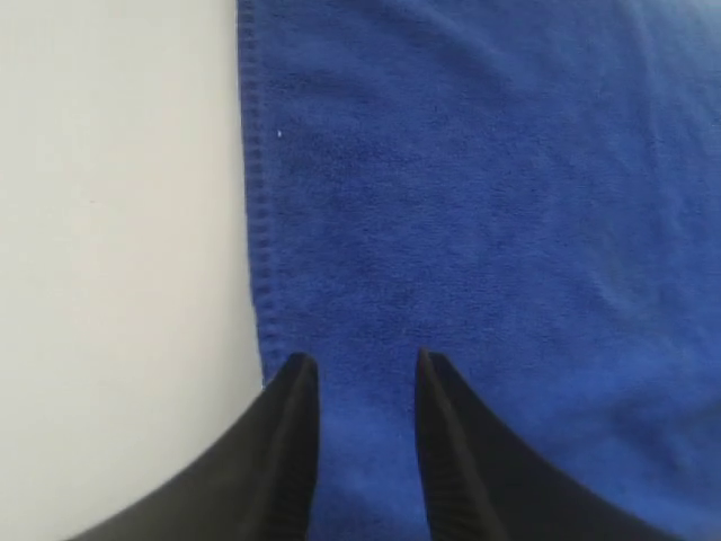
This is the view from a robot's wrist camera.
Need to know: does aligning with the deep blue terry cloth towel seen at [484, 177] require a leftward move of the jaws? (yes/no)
no
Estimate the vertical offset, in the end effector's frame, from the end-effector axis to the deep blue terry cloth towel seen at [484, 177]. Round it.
The up/down offset of the deep blue terry cloth towel seen at [484, 177] from the tool axis, in gripper coordinates, is 0.02 m up.
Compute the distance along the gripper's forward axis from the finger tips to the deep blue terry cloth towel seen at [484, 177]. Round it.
Counting only the direction the gripper points, the deep blue terry cloth towel seen at [484, 177] is ahead of the jaw tips by 0.11 m.
